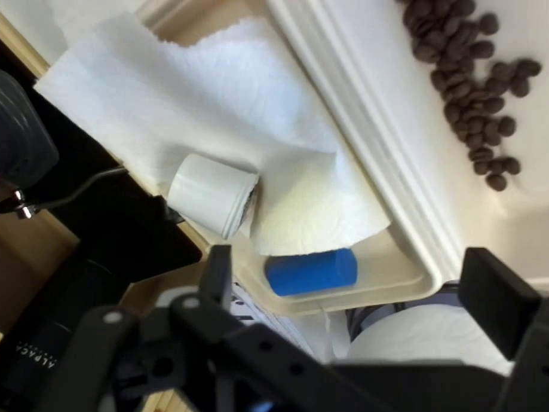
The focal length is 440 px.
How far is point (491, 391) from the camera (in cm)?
8.7
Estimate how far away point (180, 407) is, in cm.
29.4
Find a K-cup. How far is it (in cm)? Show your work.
Position in the image: (211, 195)
Endpoints: (172, 181), (247, 209)
Size in the image = √((247 - 172)² + (209 - 181)²) = 80 px
Physical size ≈ 4.0 cm
Distance = focal length · physical size / size in the image = 440 · 4.0 / 80 = 22.0 cm
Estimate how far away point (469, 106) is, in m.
0.23
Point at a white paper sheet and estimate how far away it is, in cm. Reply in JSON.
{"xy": [236, 101], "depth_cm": 19.3}
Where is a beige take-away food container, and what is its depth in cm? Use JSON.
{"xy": [396, 198], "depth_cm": 23.4}
